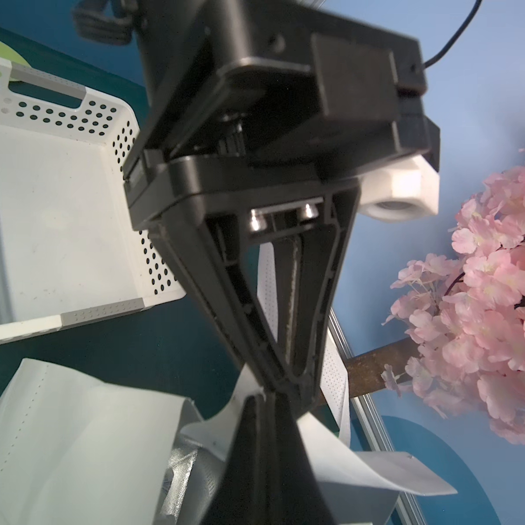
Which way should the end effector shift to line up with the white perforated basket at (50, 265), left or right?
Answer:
The white perforated basket at (50, 265)? left.
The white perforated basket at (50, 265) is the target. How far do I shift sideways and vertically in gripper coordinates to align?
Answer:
Go 25.3 centimeters left and 8.8 centimeters down.
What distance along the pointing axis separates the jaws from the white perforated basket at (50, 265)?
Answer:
Still 24.6 centimeters.
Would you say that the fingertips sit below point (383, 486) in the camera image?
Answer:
No.
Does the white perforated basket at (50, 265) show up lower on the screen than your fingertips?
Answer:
No.
